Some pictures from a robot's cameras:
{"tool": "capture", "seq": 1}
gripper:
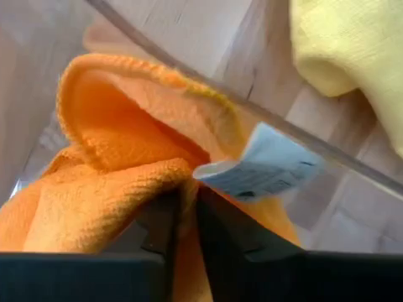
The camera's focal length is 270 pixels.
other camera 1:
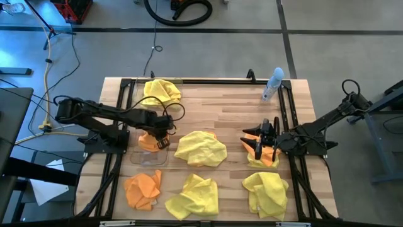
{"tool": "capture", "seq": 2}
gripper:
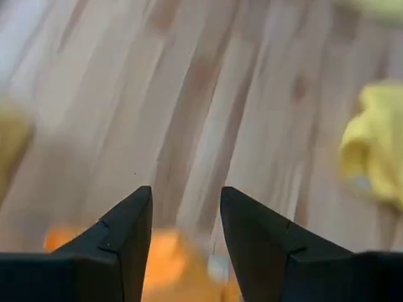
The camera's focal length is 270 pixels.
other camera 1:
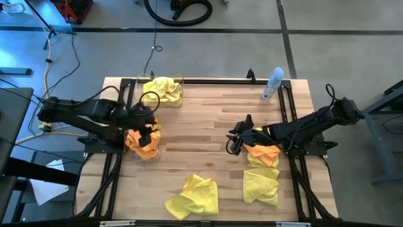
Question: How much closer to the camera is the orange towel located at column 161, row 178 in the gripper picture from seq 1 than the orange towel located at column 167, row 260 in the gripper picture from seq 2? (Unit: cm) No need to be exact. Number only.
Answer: 19

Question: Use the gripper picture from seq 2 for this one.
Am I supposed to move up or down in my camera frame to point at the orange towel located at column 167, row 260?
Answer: down

